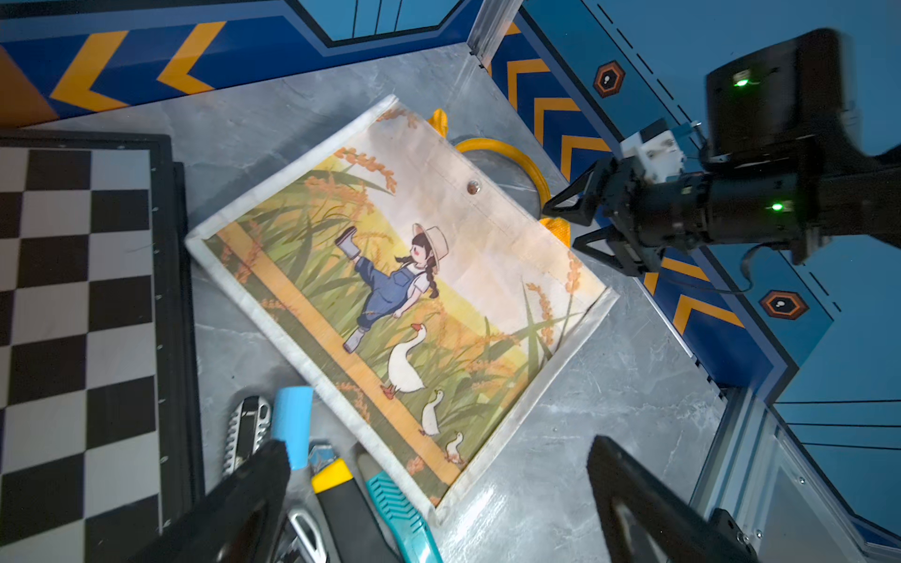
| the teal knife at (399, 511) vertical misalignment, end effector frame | Down: 204 mm |
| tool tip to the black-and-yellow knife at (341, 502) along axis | 88 mm |
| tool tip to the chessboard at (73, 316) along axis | 118 mm |
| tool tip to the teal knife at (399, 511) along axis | 94 mm |
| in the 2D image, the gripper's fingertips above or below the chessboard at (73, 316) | Below |
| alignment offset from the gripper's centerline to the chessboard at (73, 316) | Left: 253 mm, then down: 32 mm |
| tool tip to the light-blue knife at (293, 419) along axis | 117 mm |
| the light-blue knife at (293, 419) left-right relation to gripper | Left |
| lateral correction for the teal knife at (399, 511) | Left |
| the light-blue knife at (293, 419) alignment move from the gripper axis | Left: 121 mm, then down: 125 mm |
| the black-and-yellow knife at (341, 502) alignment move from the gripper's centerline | Left: 82 mm, then down: 182 mm |
